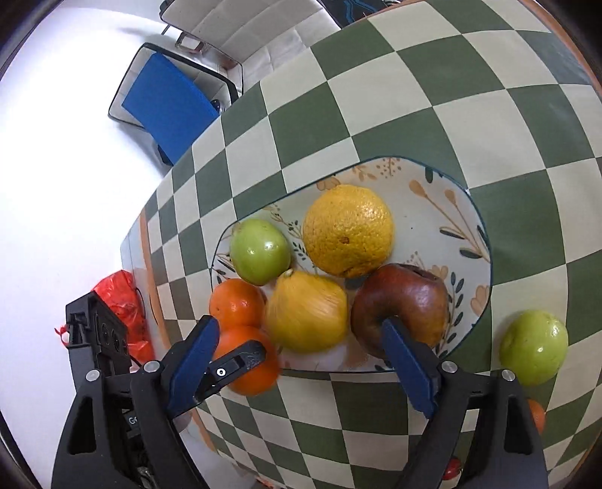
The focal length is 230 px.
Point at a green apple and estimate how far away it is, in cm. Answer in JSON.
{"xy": [260, 250], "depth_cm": 18.0}
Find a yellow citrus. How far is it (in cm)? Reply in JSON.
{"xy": [348, 226], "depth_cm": 12.4}
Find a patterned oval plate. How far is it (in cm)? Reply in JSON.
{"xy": [440, 230], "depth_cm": 13.9}
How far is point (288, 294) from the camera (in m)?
0.151
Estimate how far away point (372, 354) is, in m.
0.129
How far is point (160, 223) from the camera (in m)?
0.399
